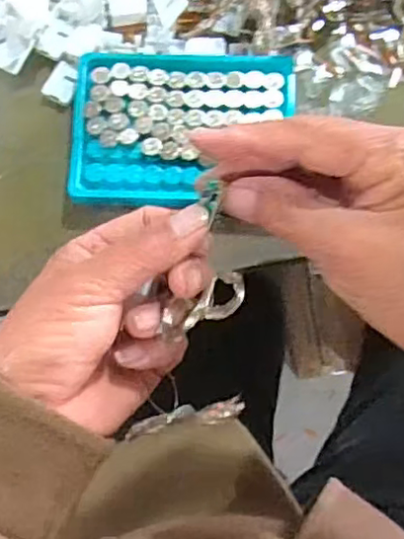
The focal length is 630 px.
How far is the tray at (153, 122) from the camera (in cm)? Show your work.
Opposite edges: (71, 112), (294, 112)
Real span ≈ 13.4 cm
Apparent span = 294 − 71 = 223 px
Depth = focal length × real span ÷ apparent span = 630 × 13.4 ÷ 223 = 37.9 cm
